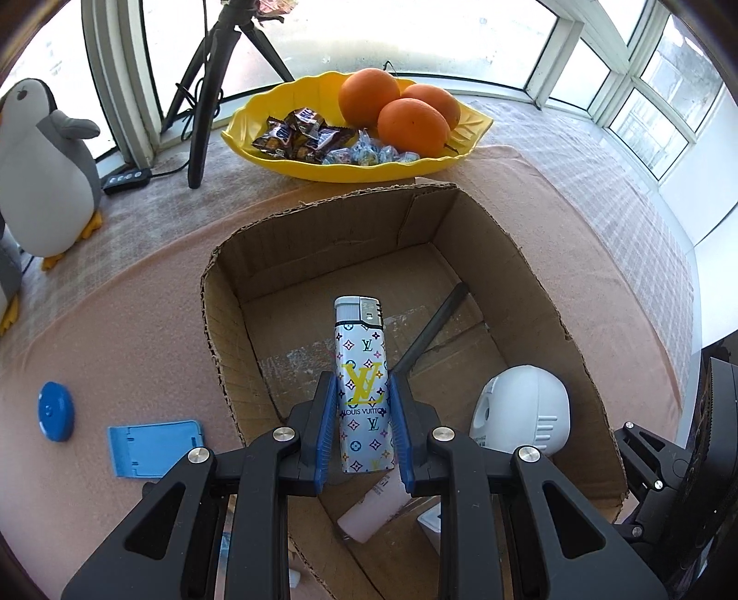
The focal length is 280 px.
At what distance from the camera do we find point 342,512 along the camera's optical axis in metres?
0.130

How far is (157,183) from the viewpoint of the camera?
0.226 meters

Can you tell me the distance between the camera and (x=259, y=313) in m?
0.172

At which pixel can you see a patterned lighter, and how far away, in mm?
[365,388], 114 mm

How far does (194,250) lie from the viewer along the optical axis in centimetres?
19.4

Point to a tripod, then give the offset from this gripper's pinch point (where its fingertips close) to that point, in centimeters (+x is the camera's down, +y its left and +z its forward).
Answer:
(212, 88), offset (-22.7, 13.2, 3.7)

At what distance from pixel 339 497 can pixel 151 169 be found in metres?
0.370

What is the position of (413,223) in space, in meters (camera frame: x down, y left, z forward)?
(-0.058, -0.035, 0.190)

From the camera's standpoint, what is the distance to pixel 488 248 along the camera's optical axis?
0.563ft

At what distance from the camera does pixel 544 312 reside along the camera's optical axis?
0.147 metres

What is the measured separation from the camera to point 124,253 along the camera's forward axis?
0.186 m

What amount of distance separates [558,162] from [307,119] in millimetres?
441

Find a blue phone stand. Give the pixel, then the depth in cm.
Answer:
(155, 446), 12.8 cm

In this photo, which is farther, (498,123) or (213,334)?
(498,123)

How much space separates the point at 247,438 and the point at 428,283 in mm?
157

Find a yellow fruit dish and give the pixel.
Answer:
[355, 162]

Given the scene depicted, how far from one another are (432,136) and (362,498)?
0.958 feet

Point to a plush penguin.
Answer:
[42, 171]

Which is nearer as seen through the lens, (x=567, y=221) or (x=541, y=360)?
(x=541, y=360)

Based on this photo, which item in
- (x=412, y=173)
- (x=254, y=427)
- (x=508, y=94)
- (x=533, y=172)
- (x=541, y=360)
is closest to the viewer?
(x=254, y=427)

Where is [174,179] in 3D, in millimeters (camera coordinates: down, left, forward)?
(-134, 198, 228)

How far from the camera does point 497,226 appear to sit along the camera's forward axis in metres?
0.158

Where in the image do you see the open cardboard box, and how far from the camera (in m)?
(222, 323), 0.122 m
